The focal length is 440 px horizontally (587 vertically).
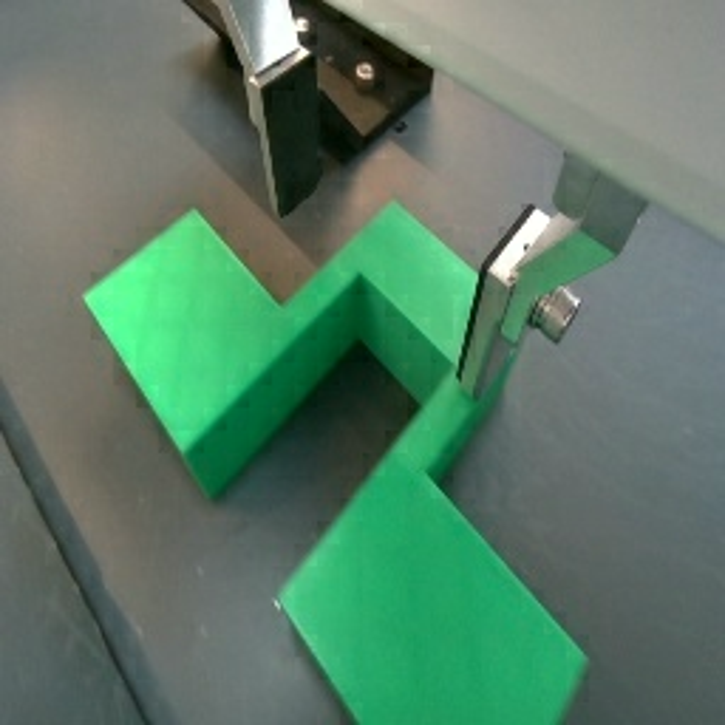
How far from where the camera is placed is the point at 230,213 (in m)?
0.206

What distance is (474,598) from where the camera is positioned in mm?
108

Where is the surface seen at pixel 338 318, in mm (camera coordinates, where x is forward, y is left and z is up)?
(156, 6, 11)

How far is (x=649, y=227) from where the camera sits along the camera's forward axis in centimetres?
20.5

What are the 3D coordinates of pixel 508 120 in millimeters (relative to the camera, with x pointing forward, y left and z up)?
(237, -83, 98)

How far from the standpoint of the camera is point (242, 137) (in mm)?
230

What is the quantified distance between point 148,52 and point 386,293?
8.47 inches

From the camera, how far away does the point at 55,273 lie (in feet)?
0.626

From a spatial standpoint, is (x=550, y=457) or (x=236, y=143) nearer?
(x=550, y=457)

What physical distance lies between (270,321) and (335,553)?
60mm

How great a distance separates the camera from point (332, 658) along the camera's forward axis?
103mm

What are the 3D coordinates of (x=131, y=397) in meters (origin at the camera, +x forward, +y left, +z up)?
(0.166, 0.084, -0.010)

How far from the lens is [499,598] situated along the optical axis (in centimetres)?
10.8

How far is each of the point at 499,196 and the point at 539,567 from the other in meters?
0.131

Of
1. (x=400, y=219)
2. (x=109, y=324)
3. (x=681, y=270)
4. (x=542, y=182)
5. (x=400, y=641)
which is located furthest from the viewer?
(x=542, y=182)

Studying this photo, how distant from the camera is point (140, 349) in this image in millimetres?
138

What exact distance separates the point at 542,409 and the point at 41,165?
25.0 cm

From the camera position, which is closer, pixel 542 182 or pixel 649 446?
pixel 649 446

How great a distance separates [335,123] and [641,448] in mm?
173

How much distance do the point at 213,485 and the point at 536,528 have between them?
0.353 ft

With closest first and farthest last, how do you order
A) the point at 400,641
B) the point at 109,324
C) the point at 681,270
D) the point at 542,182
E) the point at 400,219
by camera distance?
the point at 400,641
the point at 109,324
the point at 400,219
the point at 681,270
the point at 542,182

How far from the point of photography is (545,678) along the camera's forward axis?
0.101 m

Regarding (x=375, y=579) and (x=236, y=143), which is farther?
(x=236, y=143)
